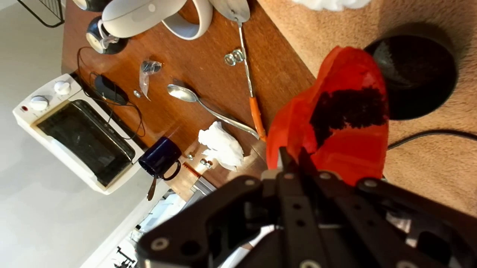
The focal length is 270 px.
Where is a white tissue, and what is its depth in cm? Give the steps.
Pixel: (226, 151)
Edge pixels: (205, 130), (236, 166)
Apparent size = √((236 - 205)² + (166 - 130)²) = 48 px
Actual size ≈ 10.8 cm
Depth = focal length × actual size / apparent size = 270 × 10.8 / 48 = 60.8 cm
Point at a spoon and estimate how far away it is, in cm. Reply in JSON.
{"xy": [179, 92], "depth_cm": 54.2}
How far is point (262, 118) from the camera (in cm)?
46.8
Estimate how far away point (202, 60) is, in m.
0.46
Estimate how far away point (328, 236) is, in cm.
9.1
